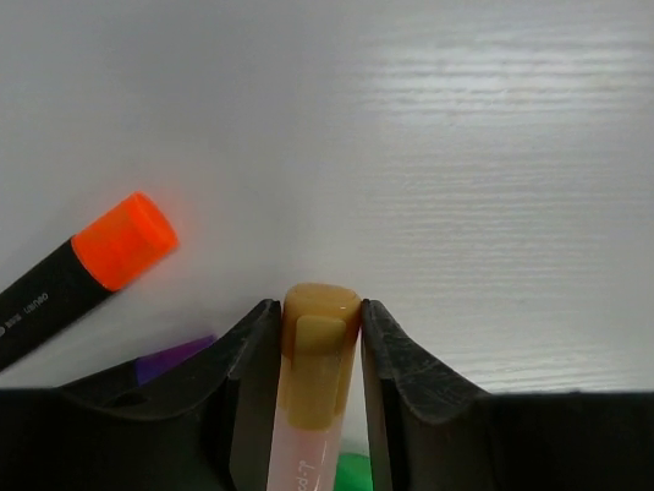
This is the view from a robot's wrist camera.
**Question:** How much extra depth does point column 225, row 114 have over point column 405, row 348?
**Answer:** Along the optical axis, point column 225, row 114 is offset behind point column 405, row 348 by 9.4 cm.

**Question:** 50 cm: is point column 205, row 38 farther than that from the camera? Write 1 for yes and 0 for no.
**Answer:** 0

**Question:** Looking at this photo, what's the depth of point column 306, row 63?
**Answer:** Measured from the camera, point column 306, row 63 is 19.0 cm away.

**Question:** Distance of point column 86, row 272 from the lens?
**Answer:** The distance from the camera to point column 86, row 272 is 18.4 cm.

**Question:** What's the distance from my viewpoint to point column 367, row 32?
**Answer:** The camera sees point column 367, row 32 at a depth of 18.8 cm.

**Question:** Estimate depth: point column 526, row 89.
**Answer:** From where the picture was taken, point column 526, row 89 is about 18.8 cm away.

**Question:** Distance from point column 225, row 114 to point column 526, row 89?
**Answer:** Measured in 3D, the distance from point column 526, row 89 to point column 225, row 114 is 12.0 cm.

